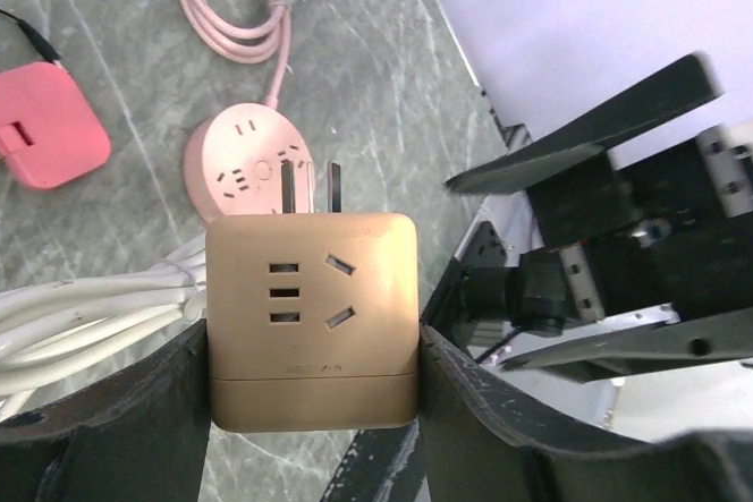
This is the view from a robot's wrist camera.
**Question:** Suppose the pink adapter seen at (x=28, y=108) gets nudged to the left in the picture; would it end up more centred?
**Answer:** no

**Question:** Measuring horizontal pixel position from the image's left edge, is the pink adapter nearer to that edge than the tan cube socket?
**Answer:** yes

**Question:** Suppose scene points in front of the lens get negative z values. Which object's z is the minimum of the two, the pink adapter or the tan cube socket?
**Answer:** the pink adapter

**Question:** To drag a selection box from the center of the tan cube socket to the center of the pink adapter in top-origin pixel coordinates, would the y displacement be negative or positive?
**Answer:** negative

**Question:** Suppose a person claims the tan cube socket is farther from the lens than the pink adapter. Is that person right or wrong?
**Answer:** wrong

